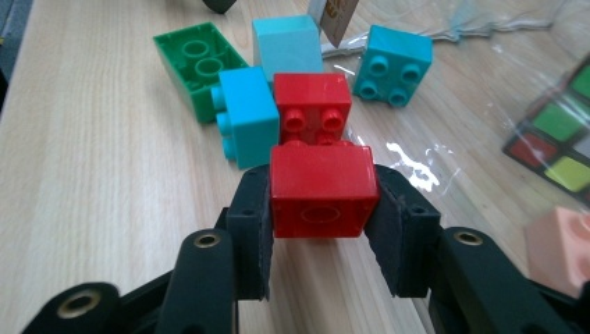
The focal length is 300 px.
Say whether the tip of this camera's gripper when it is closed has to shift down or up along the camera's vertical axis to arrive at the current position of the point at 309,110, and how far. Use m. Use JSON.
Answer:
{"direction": "up", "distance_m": 0.030}

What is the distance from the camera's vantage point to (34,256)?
11.3 cm

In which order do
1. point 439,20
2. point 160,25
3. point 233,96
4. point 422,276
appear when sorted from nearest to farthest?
point 422,276 → point 233,96 → point 160,25 → point 439,20

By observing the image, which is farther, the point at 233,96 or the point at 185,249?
the point at 233,96

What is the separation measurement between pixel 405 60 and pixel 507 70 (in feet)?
0.325

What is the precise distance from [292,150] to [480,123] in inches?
5.16

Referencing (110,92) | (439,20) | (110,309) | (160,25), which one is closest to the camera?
(110,309)

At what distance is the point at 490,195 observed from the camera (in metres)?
0.140

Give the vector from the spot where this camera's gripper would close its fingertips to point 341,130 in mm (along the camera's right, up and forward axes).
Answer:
(10, 21, 9)

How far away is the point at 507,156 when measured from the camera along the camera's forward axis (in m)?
0.154

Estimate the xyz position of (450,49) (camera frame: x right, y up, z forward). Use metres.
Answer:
(0.104, 0.079, 0.201)

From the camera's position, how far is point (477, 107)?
0.566ft

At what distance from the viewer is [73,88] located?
16.1cm

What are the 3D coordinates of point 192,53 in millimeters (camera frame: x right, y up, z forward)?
(-51, 57, 152)

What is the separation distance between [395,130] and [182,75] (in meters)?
0.110

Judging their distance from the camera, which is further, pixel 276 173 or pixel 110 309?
pixel 276 173

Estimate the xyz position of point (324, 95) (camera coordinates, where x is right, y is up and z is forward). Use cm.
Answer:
(1.2, 2.9, 12.4)

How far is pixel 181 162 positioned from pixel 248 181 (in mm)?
66

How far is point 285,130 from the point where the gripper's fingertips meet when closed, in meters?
0.030

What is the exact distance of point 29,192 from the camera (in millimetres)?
127

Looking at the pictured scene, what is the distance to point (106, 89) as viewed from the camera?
162 mm

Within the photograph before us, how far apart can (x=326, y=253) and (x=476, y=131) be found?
0.109 metres

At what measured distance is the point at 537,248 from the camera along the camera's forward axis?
0.393ft

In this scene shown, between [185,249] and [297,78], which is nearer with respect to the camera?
[185,249]

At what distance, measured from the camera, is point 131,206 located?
0.126 metres

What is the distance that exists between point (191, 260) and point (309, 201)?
0.033m

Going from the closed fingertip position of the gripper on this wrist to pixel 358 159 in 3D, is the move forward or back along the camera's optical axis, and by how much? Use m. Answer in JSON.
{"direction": "back", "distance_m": 0.026}
